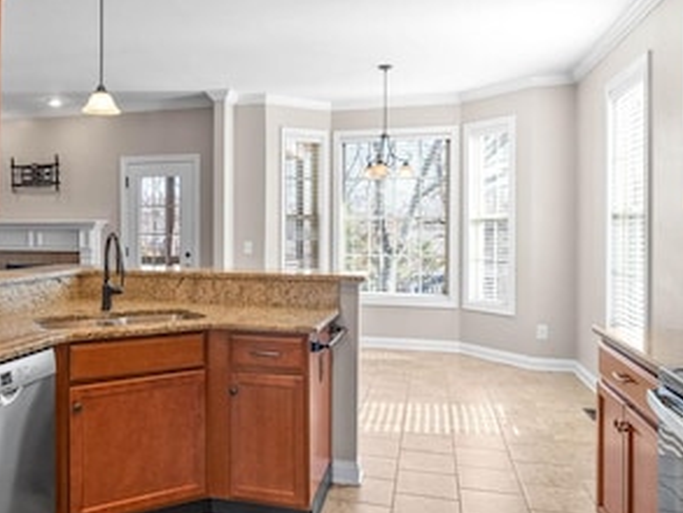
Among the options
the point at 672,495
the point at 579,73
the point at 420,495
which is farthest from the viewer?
the point at 579,73

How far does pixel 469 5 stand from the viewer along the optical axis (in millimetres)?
4162

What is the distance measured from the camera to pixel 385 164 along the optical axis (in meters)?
6.76

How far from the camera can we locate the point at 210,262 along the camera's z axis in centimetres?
694

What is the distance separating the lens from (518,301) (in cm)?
638

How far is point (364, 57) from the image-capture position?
5.34 metres

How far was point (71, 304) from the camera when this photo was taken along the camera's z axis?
350cm

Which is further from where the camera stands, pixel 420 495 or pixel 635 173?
pixel 635 173

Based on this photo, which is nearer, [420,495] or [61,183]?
[420,495]

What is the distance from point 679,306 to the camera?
3.95 metres

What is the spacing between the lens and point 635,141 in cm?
462

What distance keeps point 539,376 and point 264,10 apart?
3.76m

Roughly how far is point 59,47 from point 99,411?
3385 millimetres

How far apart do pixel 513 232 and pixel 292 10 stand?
319 centimetres

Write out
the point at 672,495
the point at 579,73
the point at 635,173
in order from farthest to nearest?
the point at 579,73, the point at 635,173, the point at 672,495

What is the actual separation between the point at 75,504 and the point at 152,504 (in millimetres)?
335

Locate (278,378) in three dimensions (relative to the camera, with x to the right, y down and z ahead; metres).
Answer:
(-0.28, 0.52, 2.94)

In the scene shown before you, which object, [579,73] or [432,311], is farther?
[432,311]

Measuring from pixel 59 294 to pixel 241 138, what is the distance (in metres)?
3.58

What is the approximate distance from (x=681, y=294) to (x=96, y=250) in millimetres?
5266

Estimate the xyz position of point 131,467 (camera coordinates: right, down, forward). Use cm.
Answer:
(-88, 87, 278)

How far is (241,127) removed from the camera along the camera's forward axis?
6.75m

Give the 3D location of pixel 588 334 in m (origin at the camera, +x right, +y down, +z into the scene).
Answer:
(1.91, 0.60, 5.74)
